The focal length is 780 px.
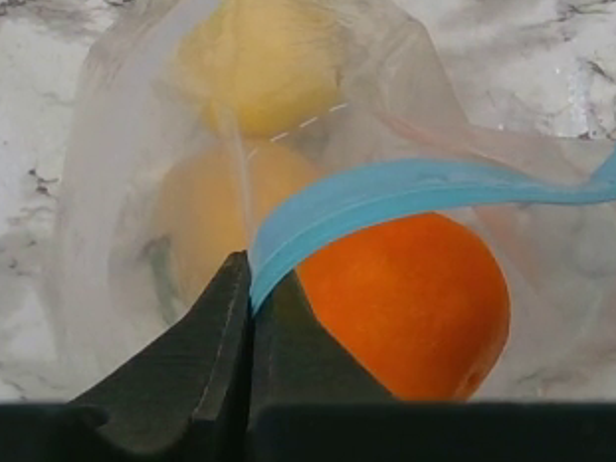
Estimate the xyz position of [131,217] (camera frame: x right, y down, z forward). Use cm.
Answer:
(-8.5, -0.7, 37.4)

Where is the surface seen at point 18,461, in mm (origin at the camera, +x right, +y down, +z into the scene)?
(-12, 9, 32)

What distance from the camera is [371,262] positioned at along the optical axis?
247 millimetres

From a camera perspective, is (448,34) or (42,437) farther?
(448,34)

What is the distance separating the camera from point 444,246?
250 millimetres

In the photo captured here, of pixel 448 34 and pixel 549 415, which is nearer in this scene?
pixel 549 415

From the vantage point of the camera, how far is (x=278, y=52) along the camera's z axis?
14.16 inches

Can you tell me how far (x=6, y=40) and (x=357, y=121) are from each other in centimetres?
18.1

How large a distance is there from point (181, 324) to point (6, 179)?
0.309 metres

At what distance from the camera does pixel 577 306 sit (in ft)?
1.203

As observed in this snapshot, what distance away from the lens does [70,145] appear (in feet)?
1.247

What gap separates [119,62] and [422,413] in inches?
14.51

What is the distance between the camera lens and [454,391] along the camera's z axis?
9.83 inches

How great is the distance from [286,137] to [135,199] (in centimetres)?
7.9

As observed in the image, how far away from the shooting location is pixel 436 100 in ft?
1.211

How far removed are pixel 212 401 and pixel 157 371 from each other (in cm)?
1.2

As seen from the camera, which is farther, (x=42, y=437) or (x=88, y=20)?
(x=88, y=20)

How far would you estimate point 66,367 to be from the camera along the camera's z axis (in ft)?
1.254

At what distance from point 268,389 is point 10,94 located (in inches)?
13.41

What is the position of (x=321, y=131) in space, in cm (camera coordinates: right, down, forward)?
(0.6, -4.8, 36.9)

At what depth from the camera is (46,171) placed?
1.251 feet
